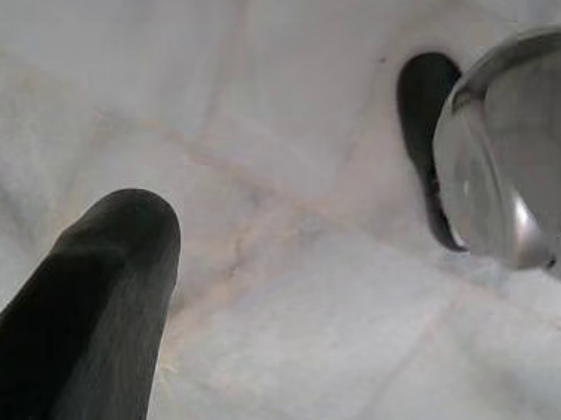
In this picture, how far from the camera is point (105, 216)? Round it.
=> 0.09 m
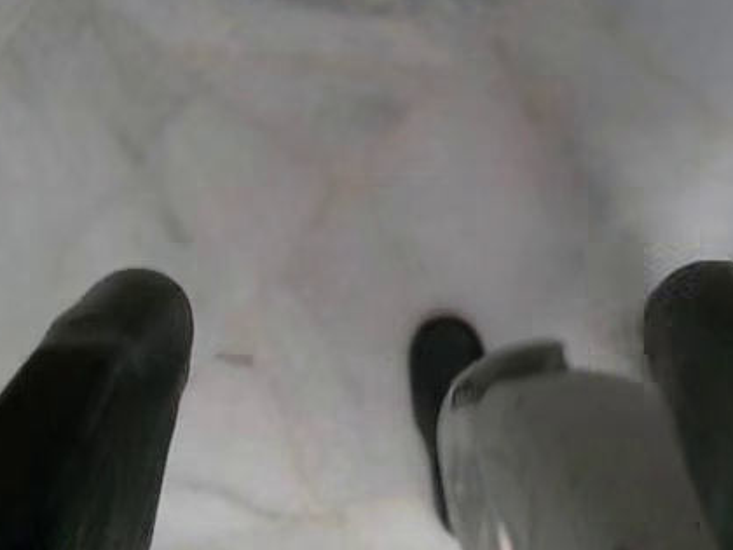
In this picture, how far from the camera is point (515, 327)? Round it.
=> 0.61 m
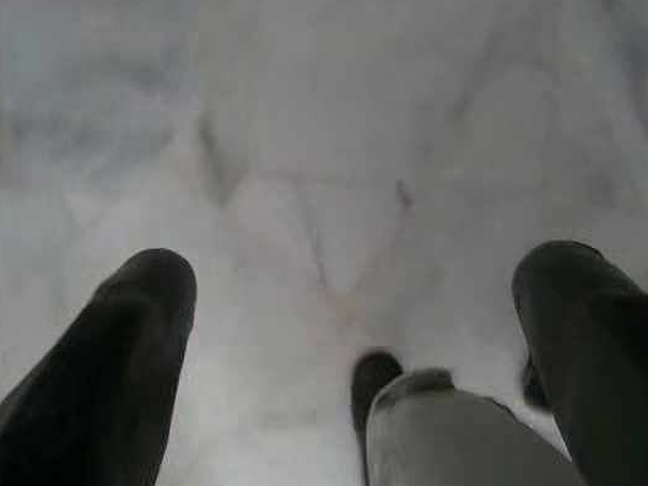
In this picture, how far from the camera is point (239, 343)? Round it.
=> 0.61 m
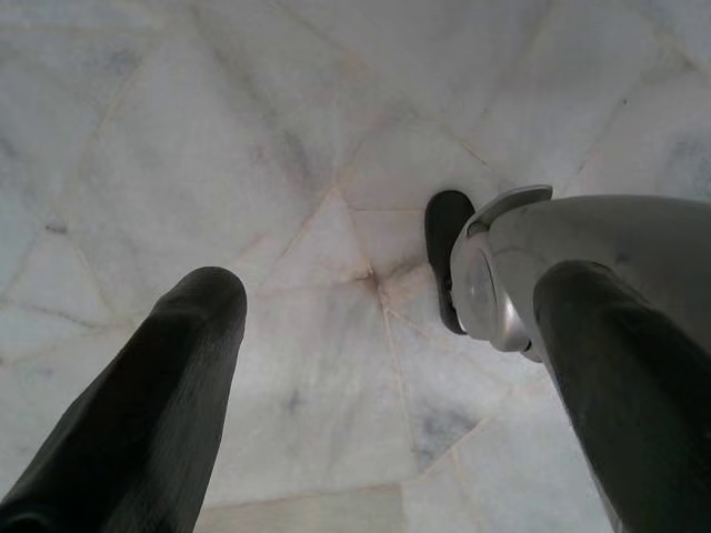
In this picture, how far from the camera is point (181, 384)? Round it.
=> 0.07 m
